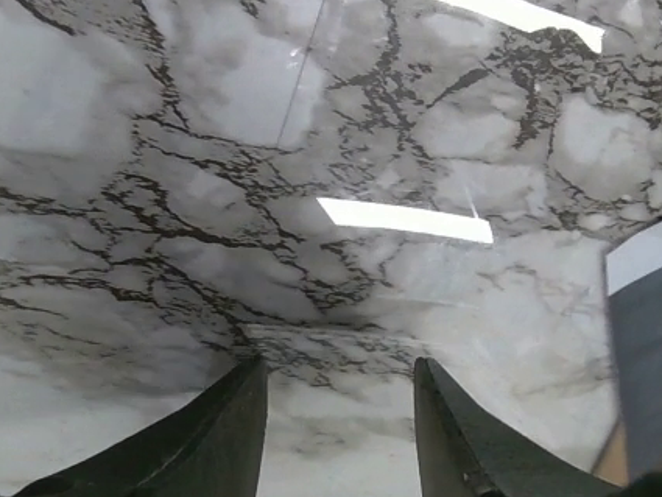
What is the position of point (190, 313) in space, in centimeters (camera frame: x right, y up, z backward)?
(-3.1, -1.5, -13.8)

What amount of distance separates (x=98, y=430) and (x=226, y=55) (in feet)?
0.297

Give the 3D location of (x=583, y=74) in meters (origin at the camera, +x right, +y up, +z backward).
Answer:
(0.060, 0.041, -0.143)

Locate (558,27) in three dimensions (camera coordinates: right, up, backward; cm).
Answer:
(5.0, 4.9, -13.6)

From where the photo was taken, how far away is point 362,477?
0.606ft

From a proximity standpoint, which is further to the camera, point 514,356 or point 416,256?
point 514,356

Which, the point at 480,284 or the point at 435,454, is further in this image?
the point at 480,284

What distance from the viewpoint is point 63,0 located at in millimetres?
103

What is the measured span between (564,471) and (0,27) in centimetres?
10.8

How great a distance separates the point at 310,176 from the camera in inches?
5.21

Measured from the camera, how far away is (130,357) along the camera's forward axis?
13.8cm

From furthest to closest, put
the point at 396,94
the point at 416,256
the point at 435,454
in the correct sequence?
the point at 416,256 > the point at 396,94 > the point at 435,454

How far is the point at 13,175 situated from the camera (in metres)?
0.113

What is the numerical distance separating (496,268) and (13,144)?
11.5cm

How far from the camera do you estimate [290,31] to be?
117mm

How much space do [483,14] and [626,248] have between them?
0.283ft

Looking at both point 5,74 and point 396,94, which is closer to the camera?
point 5,74

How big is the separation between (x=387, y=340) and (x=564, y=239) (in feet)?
0.187

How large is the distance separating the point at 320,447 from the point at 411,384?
32mm

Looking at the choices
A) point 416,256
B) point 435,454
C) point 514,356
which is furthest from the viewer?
point 514,356

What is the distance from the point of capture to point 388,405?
0.570 feet

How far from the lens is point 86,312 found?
129mm

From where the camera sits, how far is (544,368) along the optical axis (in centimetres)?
19.0
